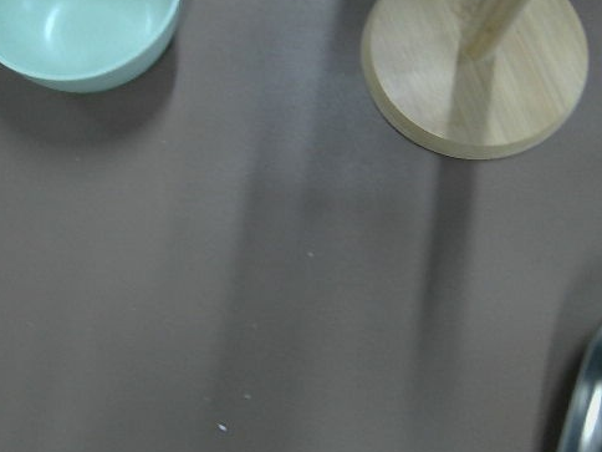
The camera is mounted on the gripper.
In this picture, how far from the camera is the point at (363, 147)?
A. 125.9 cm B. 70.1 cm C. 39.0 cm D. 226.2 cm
C. 39.0 cm
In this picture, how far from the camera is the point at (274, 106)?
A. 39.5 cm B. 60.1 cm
A. 39.5 cm
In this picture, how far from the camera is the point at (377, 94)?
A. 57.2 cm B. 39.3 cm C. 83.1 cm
B. 39.3 cm
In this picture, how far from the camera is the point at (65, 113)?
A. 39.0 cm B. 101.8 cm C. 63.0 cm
A. 39.0 cm
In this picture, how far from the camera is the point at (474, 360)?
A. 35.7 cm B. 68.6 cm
A. 35.7 cm
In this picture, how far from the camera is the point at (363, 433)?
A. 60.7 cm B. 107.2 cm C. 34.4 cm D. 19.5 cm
C. 34.4 cm
